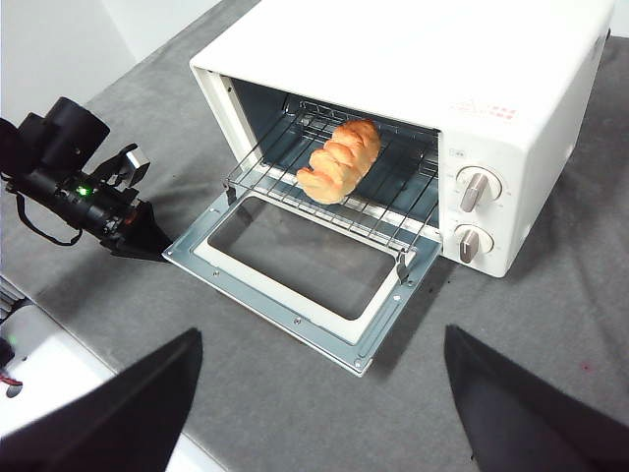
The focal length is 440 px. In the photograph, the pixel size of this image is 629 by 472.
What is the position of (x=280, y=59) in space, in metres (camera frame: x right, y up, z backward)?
(-0.042, 0.174, -0.442)

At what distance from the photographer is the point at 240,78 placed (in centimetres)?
45.0

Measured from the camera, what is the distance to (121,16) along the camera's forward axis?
1.40 m

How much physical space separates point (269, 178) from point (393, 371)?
29.9 cm

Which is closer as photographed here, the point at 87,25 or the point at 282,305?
the point at 282,305

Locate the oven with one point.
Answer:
(412, 59)

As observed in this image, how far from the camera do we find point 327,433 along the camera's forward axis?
0.42m

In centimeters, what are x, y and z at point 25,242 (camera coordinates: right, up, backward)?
(-44.2, -1.1, -66.2)

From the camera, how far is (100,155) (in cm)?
75.9

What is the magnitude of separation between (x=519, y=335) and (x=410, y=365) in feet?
0.36

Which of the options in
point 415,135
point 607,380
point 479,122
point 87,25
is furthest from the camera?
point 87,25

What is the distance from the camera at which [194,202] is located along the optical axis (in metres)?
0.65

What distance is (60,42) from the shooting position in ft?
4.45

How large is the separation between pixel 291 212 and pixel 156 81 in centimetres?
48.2

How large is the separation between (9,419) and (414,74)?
55.7 cm

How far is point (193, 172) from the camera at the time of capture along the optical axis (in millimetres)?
686

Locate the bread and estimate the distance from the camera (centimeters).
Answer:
[339, 160], 45.1 centimeters

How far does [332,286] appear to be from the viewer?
0.52m

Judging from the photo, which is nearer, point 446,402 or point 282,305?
point 446,402
